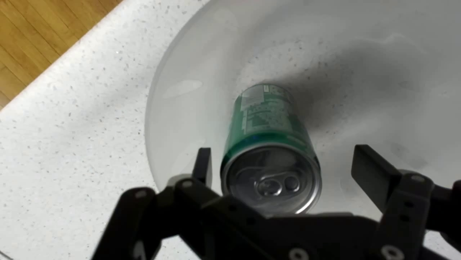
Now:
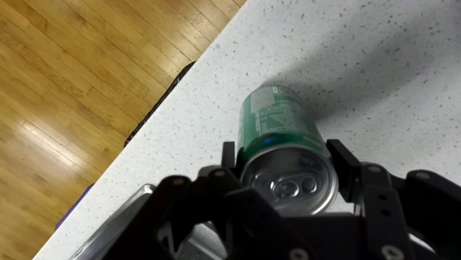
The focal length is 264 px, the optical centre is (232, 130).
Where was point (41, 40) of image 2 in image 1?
out of view
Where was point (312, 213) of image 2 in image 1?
moved
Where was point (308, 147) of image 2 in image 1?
moved
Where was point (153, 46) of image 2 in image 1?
[77, 39]
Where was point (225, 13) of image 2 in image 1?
hidden
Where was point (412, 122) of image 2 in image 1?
hidden
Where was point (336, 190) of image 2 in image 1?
moved
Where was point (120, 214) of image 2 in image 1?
out of view
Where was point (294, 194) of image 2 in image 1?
moved
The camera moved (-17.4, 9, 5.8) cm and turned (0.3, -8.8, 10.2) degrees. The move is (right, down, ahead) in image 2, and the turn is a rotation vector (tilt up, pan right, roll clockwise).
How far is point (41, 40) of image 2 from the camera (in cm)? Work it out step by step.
Same point in image 1: out of view, so can't triangulate
Depth by eye: about 110.4 cm
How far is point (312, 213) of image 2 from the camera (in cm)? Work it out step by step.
Same point in image 1: it moved, so can't triangulate
Depth by eye: about 14.1 cm
